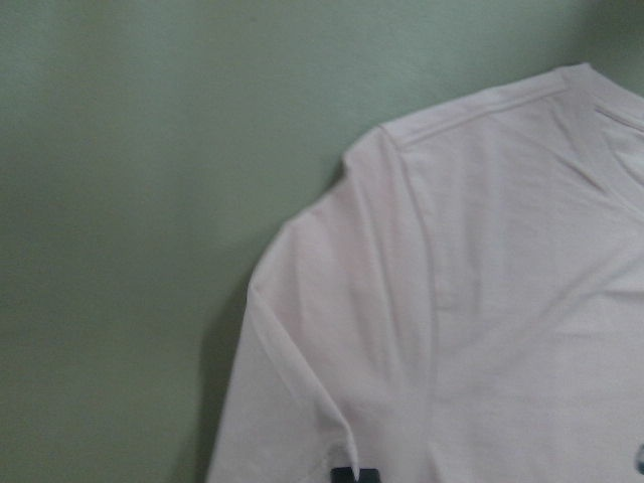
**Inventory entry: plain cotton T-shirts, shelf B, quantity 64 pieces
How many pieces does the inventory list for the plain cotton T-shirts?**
The inventory lists 64 pieces.

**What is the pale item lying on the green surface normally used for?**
It is normally worn on the upper body as clothing.

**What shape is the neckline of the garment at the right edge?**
Curved, like a round neck

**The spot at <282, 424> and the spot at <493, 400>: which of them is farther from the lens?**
the spot at <493, 400>

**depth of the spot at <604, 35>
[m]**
0.306 m

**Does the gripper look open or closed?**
I can't tell, because only a small dark tip shows at the bottom edge of the photo.

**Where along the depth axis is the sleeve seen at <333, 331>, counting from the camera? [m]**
0.225 m

